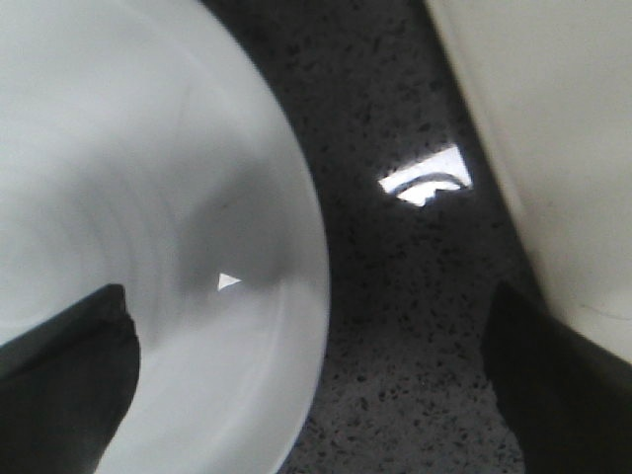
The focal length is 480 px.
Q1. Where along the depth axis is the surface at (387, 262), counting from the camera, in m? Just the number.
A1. 0.135

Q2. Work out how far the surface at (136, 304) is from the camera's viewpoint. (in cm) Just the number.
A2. 14.0

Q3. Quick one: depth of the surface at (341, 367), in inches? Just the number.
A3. 5.6

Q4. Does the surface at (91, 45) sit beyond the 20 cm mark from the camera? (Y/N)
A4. N

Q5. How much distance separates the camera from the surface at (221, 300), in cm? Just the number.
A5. 13.8

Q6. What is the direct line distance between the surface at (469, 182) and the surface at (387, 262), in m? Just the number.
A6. 0.031

